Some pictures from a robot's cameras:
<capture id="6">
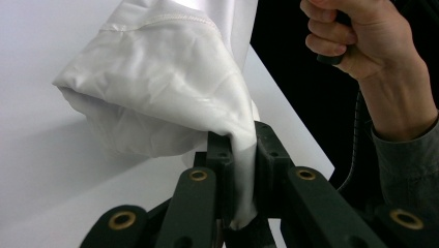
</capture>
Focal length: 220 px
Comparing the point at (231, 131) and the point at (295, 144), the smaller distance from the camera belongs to the point at (231, 131).
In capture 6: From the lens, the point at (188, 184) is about 7 cm away.
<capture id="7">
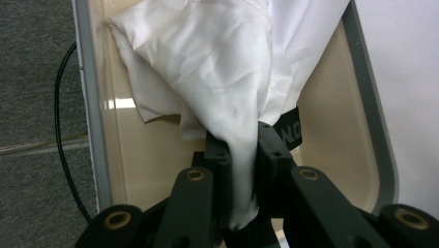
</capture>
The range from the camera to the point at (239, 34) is 13 cm.
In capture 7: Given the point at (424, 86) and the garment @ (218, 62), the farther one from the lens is the point at (424, 86).
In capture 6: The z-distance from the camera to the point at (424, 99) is 23 cm.
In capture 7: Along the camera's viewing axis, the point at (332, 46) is 19 cm out.
